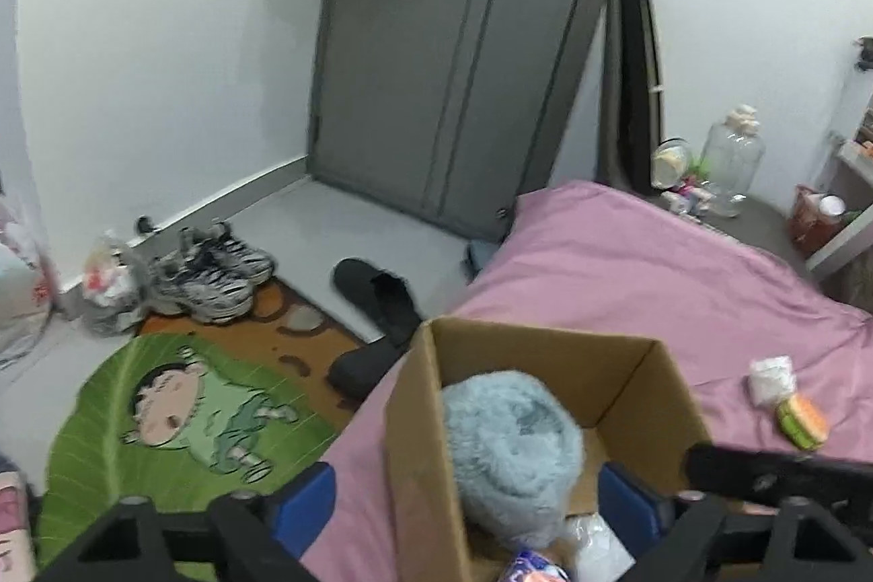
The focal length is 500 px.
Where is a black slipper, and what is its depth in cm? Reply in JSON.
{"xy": [374, 292], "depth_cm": 107.5}
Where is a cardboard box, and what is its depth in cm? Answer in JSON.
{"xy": [625, 391], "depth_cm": 33.6}
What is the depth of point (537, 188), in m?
1.30
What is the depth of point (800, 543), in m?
0.08
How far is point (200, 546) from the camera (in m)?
0.08
